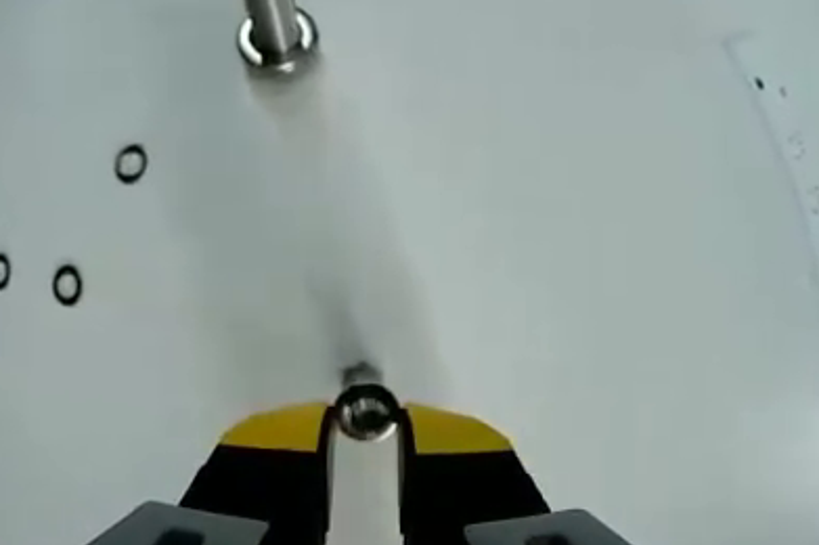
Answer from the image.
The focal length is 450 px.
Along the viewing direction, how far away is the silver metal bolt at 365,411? about 122 mm
